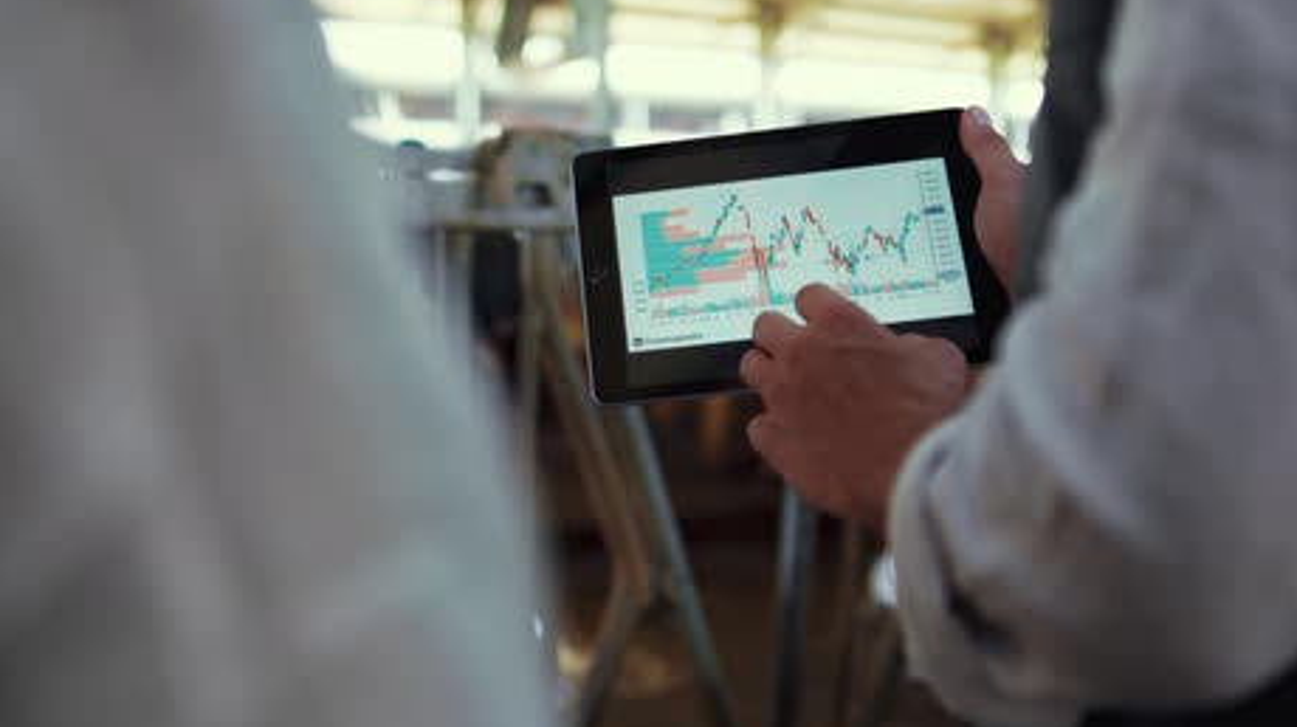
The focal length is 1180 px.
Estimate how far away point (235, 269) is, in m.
0.239
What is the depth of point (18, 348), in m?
0.236
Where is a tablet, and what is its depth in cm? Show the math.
Location: (773, 246)
Edges: (582, 280), (976, 201)
Size in the image = √((976 − 582)² + (280 − 201)²) = 402 px
True size ≈ 22.5 cm
Distance = focal length × true size ÷ size in the image = 1180 × 22.5 ÷ 402 = 66.0 cm
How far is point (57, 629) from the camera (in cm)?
23.6
